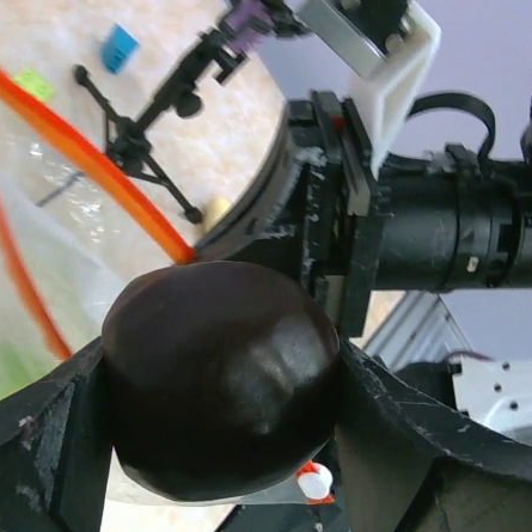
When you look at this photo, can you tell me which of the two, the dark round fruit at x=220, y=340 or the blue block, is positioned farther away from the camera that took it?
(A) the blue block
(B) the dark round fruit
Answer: A
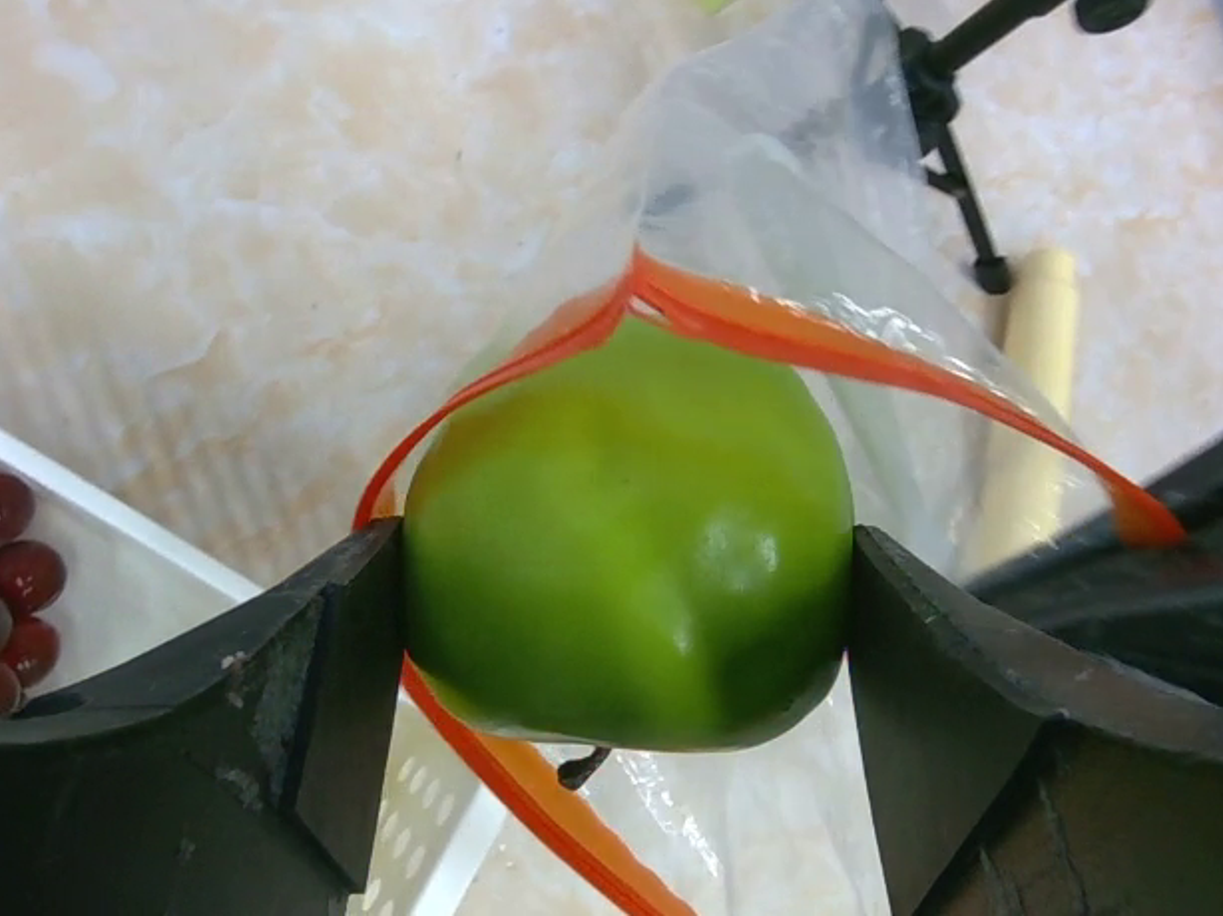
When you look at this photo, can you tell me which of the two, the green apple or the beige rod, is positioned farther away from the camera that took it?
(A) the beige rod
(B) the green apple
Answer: A
